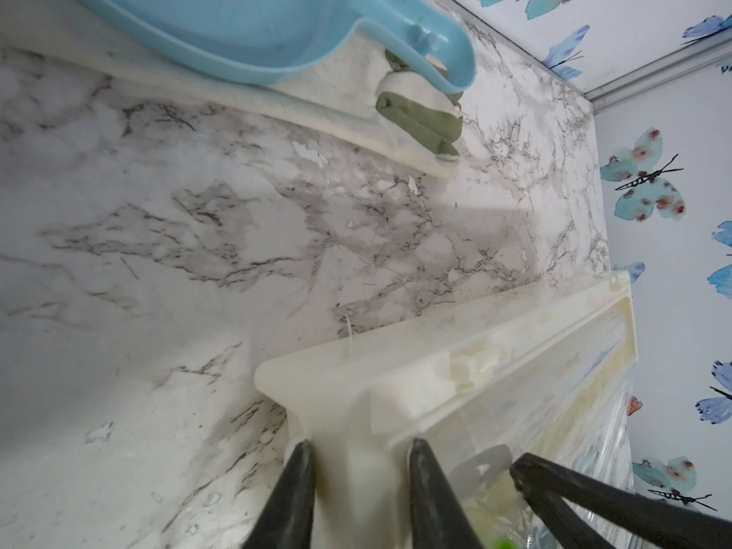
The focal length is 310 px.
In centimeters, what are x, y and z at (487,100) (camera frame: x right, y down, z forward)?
(11.7, -15.8, 30.7)

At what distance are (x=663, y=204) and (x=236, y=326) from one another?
29.38 inches

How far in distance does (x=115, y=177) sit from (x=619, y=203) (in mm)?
775

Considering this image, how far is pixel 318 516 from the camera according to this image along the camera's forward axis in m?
0.081

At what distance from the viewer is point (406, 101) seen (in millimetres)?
203

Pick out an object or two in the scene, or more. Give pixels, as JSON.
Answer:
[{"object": "cream-white dispenser box", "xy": [455, 380]}]

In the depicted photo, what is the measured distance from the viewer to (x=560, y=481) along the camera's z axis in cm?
13.8

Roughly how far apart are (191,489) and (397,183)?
18.9 centimetres

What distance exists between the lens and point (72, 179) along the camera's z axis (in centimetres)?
10.2

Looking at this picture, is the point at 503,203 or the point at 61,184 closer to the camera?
the point at 61,184

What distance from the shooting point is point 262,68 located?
121 millimetres

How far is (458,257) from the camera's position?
0.832 ft

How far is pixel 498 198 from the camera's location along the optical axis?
0.306 meters

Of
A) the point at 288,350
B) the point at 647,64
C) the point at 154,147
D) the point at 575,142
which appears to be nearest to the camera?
the point at 154,147

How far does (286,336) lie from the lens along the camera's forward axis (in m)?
0.150

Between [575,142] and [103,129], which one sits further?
[575,142]

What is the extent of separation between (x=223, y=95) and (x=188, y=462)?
14.1 centimetres

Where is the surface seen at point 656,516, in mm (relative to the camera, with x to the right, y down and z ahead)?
(104, 81, 113)
